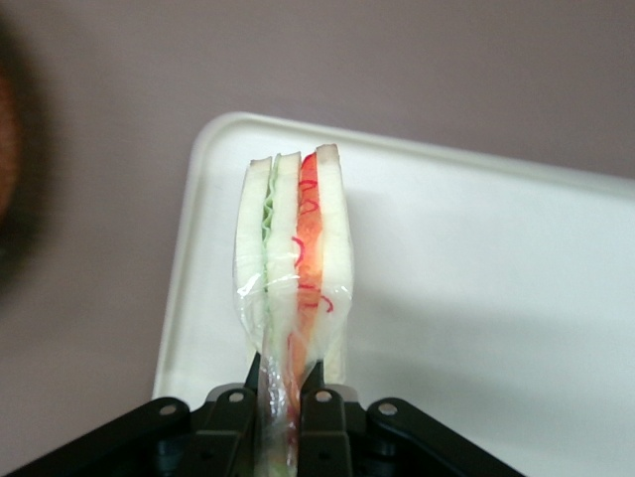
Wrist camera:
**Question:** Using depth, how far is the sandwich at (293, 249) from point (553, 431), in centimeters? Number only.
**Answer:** 23.6

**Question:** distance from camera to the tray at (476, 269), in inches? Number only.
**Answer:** 10.2

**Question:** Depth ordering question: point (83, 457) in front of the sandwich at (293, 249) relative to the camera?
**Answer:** yes

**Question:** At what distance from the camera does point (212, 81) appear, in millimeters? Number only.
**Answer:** 272

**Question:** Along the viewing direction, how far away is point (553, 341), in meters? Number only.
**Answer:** 0.258

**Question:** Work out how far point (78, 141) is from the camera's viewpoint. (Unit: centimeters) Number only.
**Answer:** 28.2

